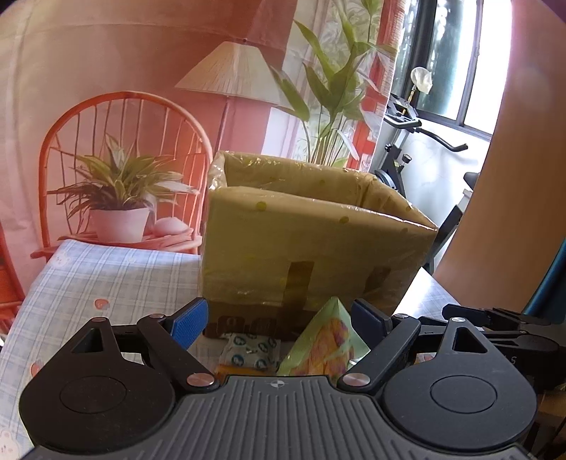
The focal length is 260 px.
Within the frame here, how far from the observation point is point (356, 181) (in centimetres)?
46.7

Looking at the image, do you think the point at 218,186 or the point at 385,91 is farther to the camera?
the point at 385,91

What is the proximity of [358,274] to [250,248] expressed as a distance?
14.0 cm

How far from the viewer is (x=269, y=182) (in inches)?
17.12

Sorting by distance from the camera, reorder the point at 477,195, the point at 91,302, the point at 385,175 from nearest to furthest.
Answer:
the point at 91,302 → the point at 477,195 → the point at 385,175

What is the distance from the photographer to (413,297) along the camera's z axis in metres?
0.53

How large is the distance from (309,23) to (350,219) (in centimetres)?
51.0

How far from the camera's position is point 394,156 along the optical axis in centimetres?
131.8

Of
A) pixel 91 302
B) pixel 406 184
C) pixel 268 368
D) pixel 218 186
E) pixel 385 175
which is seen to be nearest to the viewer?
pixel 218 186

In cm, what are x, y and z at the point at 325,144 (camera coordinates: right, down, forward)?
(12.6, -25.0, 65.9)

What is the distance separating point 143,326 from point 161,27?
0.52 m

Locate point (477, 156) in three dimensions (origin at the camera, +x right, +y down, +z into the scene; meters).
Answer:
(1.012, -0.419, 1.001)

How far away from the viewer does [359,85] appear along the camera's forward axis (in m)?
0.60

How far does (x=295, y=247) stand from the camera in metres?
0.28

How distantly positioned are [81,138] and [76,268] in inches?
9.80

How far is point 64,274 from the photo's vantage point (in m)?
0.36

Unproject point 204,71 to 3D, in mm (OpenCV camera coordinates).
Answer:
(-144, -331, 429)

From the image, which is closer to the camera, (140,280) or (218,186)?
(218,186)

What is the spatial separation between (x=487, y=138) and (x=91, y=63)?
1.62m

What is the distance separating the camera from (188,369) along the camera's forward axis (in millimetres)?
64

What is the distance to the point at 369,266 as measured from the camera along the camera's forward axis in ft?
1.02

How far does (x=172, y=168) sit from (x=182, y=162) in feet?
0.08

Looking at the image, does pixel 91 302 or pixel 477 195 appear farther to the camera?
pixel 477 195
